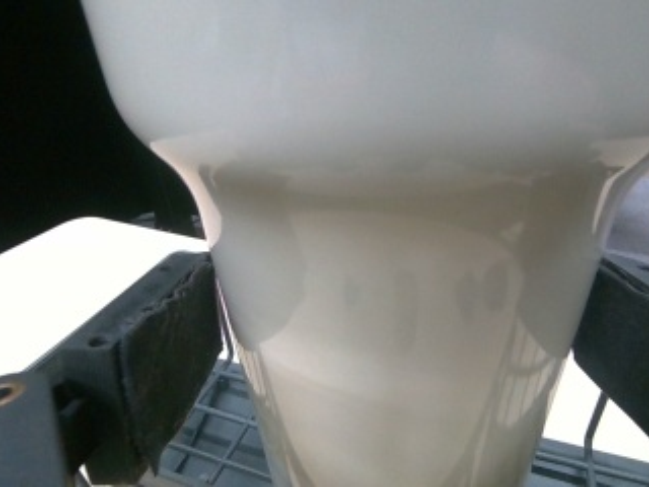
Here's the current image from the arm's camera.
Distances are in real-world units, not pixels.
Operator: Between the spot at [80, 354] and the spot at [566, 439], how far is it?
Robot: 24.1cm
Operator: Please estimate how far the spot at [224, 465] lies from the spot at [1, 331].
Robot: 23.8cm
Operator: In this picture, how far from the camera is the spot at [224, 465]?
Robot: 19.8cm
Operator: Depth reading at the spot at [1, 331]?
Robot: 33.7cm
Operator: distance from camera to the spot at [157, 258]?
Robot: 40.5cm
Operator: i need the depth for the spot at [65, 305]
Robot: 35.8cm
Operator: How far away does the spot at [80, 354] sit from the point where this was shot?
Robot: 6.4cm
Operator: Calculate the distance from the spot at [65, 305] to the spot at [609, 354].
Robot: 37.8cm
